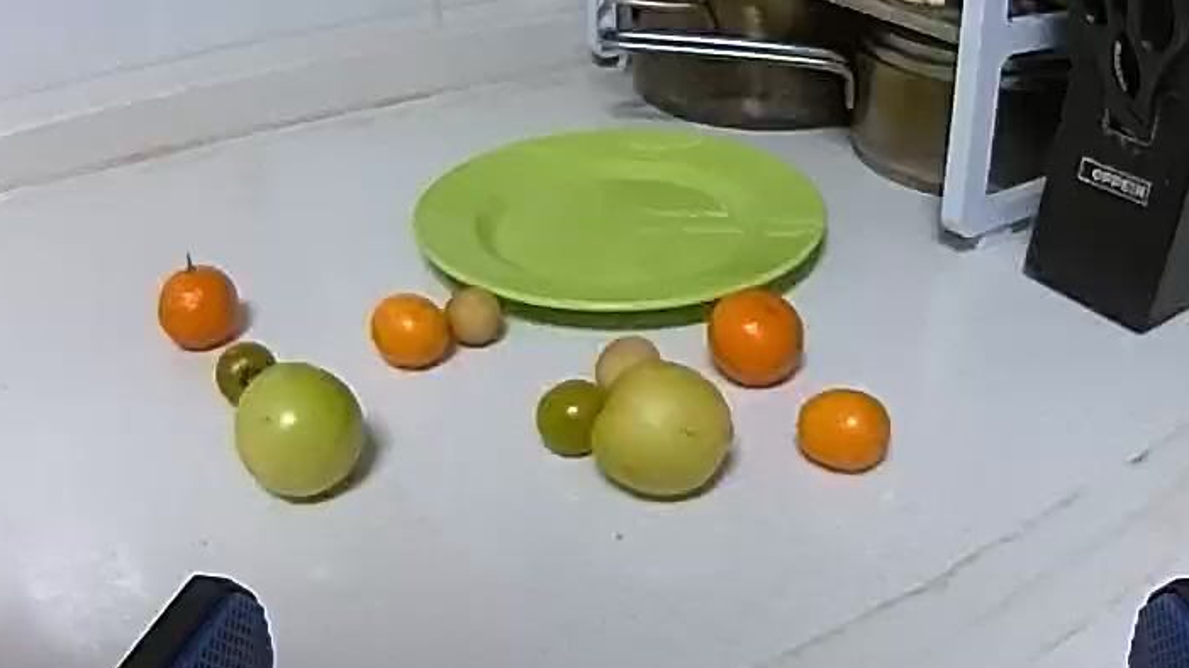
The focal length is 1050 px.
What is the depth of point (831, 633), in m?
0.32
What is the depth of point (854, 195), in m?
0.63
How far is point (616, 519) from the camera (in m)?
0.37
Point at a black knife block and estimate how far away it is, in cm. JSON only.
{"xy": [1172, 202], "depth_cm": 46.1}
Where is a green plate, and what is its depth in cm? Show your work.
Pixel: (645, 217)
Edge pixels: (414, 219), (825, 219)
Size in the image = 825 - 414 = 411 px
Real size: about 21.9 cm
Depth = focal length * real size / size in the image = 1050 * 21.9 / 411 = 55.9 cm
